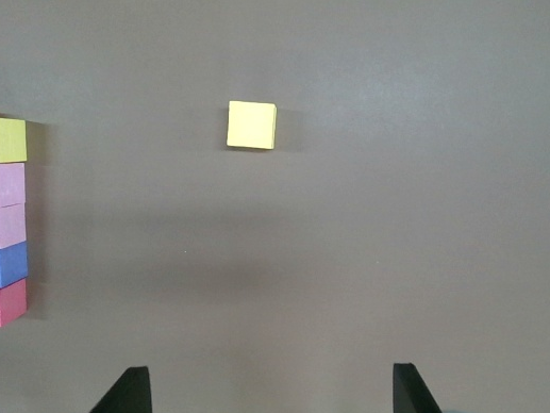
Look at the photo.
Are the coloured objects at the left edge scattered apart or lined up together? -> They are lined up together in a row.
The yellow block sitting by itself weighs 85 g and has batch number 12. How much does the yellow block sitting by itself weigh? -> 85 g
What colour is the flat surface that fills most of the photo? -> Grey
The loose yellow block at x=251, y=125 closer than 1000 mm to the lens? (Y/N) -> Y
Give me the range from the camera to the spot at x=352, y=257. A rough figure will do. -> ~646 mm
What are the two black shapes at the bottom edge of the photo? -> Gripper fingers
